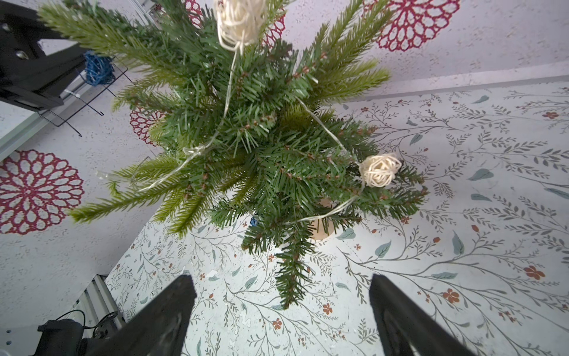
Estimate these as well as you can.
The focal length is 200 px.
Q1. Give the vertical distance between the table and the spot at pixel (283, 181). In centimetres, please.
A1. 22.0 cm.

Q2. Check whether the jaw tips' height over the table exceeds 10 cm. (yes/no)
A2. Yes.

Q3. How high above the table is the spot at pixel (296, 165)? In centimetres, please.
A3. 23.0 cm.

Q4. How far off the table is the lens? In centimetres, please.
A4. 35.6 cm.

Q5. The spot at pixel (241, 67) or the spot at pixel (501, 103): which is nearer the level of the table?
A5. The spot at pixel (501, 103).

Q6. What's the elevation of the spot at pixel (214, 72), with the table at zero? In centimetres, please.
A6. 31.2 cm.

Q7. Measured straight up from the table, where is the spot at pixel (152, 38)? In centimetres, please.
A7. 35.3 cm.

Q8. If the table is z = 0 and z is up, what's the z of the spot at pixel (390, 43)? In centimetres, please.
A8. 9.9 cm.

